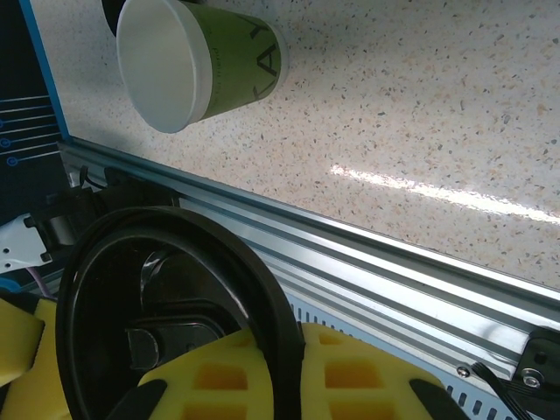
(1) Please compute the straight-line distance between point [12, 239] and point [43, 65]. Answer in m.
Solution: I'd say 0.413 metres.
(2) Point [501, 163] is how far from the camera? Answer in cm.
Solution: It's 21.4 centimetres away.
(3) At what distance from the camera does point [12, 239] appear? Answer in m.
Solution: I'd estimate 0.406 metres.
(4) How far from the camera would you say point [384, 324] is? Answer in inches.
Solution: Maybe 12.6 inches.
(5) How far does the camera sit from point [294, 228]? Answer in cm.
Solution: Approximately 35.4 centimetres.
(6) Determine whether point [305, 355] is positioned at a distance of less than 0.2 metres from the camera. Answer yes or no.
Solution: yes
